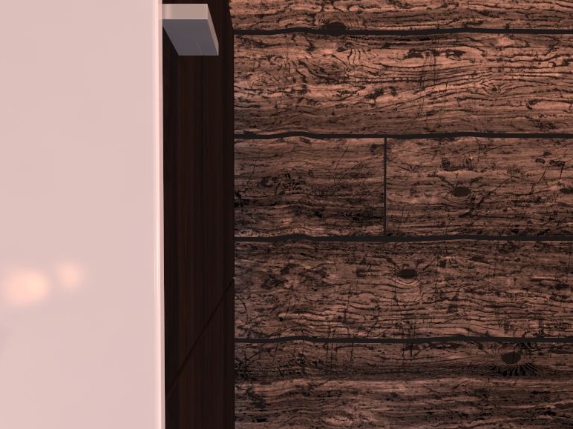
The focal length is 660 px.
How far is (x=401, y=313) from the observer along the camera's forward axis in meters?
1.24

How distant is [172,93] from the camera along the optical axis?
0.36 metres

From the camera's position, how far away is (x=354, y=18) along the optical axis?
125 cm

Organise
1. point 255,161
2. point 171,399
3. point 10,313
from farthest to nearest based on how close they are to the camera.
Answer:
point 255,161, point 171,399, point 10,313

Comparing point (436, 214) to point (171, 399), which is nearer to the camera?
point (171, 399)

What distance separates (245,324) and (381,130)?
44 centimetres

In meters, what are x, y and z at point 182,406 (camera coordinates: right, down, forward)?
(-0.06, 0.12, 0.39)

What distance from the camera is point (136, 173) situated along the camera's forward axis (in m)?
0.29

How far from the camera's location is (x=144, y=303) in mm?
292

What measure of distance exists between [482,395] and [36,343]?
3.64ft

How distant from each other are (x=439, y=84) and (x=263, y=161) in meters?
0.36

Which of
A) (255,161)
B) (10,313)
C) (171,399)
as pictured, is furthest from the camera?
(255,161)

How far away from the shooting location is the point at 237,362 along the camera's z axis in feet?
4.05

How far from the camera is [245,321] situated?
123cm

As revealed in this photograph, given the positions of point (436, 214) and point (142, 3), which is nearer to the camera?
point (142, 3)

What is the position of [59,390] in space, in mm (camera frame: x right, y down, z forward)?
(-103, 80, 293)

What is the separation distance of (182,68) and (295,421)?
977 mm

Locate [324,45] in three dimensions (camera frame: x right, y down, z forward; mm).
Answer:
(71, -315, 1245)

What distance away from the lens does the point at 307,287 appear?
1.23 m

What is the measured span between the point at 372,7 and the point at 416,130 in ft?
0.80

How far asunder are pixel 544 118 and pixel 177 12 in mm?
1078

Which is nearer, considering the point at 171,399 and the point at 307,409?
the point at 171,399

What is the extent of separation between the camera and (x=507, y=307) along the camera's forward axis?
1.24m
